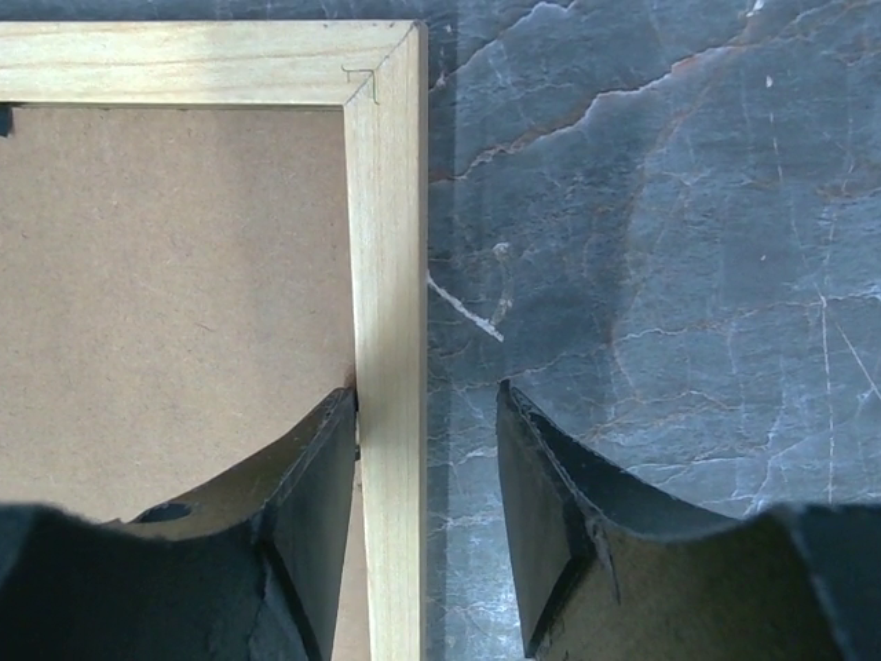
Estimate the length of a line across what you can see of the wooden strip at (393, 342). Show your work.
Actual size: about 1.8 cm
Opposite edges: (355, 342), (426, 342)
Apparent size = 426 - 355 = 71 px
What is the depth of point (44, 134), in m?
0.137
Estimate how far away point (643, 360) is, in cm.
14.8
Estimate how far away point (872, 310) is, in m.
0.136
